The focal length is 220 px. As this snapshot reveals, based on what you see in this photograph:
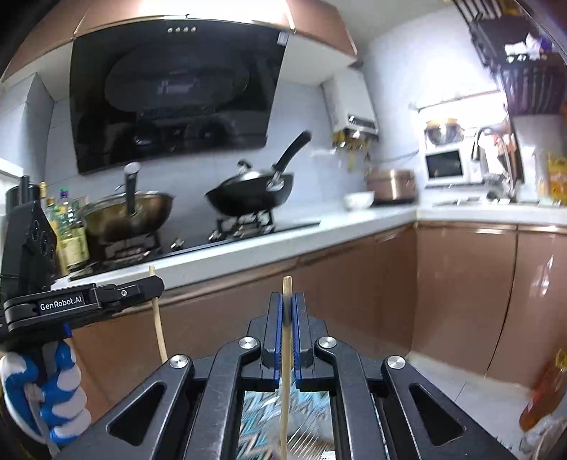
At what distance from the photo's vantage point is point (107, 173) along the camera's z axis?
2.394 ft

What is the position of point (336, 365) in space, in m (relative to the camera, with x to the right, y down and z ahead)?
(0.019, 0.048, 0.066)

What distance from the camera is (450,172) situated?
1.029 metres

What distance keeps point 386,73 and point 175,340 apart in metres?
1.929

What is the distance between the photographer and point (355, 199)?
1.188m

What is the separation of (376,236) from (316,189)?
0.662 m

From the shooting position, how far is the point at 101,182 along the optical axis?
0.715m

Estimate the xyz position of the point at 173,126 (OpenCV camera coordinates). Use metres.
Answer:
(-0.450, -0.433, 0.762)

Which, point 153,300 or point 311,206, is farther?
point 311,206

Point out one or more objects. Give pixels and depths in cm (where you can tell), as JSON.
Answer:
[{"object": "brass pot", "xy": [130, 212], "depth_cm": 46.7}, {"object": "oil bottle", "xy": [544, 396]}, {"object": "black wok", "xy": [253, 195], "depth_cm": 67.4}]

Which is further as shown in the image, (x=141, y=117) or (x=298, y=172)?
(x=298, y=172)

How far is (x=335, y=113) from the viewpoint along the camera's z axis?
125.2cm

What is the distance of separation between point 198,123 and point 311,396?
101.7 centimetres

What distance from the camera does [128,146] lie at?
702 mm

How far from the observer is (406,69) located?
108.7 cm

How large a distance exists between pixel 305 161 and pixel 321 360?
1254mm

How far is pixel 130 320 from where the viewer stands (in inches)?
13.02

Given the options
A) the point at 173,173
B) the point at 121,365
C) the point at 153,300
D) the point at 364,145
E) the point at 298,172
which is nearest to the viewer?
the point at 153,300
